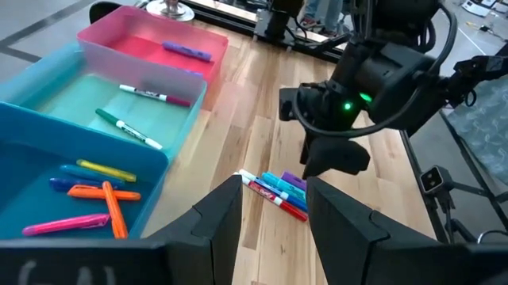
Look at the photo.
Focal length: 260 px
If the arm must approach the pink marker near x=96, y=220 from the side without crossing over the blue marker near x=291, y=199 in the image, should it come from the left or right?
left
Reading this photo left to right like a line of text, which comes first, the blue marker near x=291, y=199 or the pink marker near x=96, y=220?
the pink marker
Which half of the photo, right or left, would you crop off to keep the orange marker near x=117, y=230?
right
With x counting up from the image's left edge, would assigning the orange marker near x=117, y=230's x to the red marker near x=255, y=186 by mistake give an x that is too small or too large?
too small
